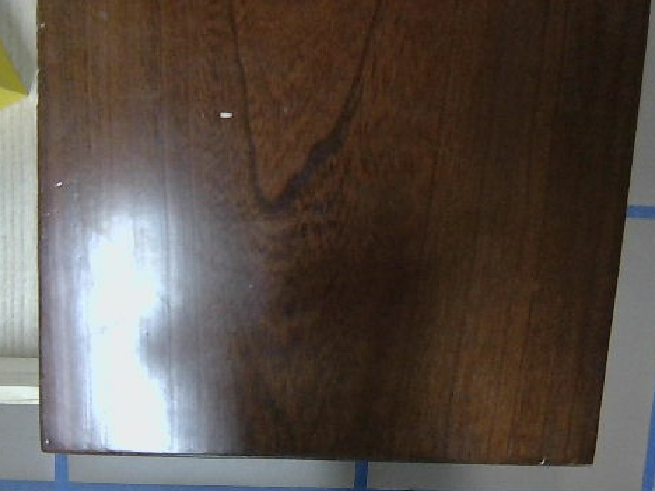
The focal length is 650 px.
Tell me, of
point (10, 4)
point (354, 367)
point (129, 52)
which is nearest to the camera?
point (129, 52)

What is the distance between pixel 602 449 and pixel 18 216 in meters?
0.474

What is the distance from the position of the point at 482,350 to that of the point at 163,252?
0.151 m

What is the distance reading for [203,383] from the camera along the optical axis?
0.950 feet

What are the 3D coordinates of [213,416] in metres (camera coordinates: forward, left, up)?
(0.291, 0.052, -0.078)

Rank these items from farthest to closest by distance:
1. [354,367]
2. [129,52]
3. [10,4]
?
[10,4]
[354,367]
[129,52]

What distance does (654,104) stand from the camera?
510 millimetres

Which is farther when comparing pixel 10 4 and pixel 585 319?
pixel 10 4

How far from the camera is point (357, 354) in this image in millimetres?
293

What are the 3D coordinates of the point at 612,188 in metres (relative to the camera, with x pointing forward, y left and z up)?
(0.295, -0.127, 0.025)

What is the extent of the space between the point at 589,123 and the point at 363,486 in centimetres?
35.0

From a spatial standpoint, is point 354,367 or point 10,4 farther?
point 10,4

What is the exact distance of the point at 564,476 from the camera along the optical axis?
53.3 centimetres

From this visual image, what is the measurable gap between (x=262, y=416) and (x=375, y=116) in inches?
5.63

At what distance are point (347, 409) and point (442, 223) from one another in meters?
0.095

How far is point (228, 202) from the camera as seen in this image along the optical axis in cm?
28.3

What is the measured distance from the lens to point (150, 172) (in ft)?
0.916

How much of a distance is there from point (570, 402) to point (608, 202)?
94mm

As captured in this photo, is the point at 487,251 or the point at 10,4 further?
the point at 10,4

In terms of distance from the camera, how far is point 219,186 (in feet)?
0.924

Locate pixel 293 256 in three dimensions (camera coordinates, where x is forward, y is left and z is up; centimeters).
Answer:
(28.7, 1.5, -0.5)

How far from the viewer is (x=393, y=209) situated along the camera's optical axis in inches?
11.35

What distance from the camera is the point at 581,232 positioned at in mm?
296
